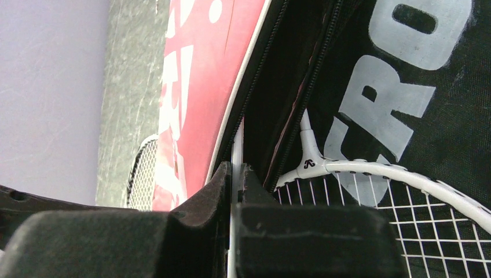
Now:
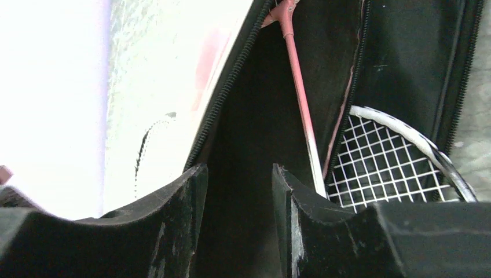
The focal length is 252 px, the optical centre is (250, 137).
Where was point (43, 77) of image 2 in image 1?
[30, 62]
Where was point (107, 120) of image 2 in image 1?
[102, 113]
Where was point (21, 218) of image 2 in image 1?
on the gripper
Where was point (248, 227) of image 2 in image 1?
out of view
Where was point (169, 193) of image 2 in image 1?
on the gripper
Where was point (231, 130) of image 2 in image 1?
hidden
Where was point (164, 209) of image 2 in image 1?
on the gripper
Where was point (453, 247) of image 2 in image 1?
on the gripper
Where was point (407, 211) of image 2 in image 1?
on the gripper
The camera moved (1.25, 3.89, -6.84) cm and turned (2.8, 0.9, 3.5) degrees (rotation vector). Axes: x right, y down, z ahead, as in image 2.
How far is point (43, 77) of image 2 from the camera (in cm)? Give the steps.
Same point in image 1: (30, 62)
Lens distortion: small
With the camera's turn undone = (30, 62) rotated by (-2.8, -0.9, -3.5) degrees = (22, 88)
Parallax in x = 22 - 43 = -21 px
Pixels from centre = 22 - 250 = -228 px
Depth = (focal length * move right - pixels from centre * move ahead) / parallax = (252 * 1.25 - (-228) * (-6.84)) / (-21) = (315 - 1559.52) / (-21) = -1244.52 / (-21) = 59.3 cm
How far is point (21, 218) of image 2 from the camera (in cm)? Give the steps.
Same point in image 1: it moves with the camera, so can't triangulate
Estimated depth ~ 3.3 cm
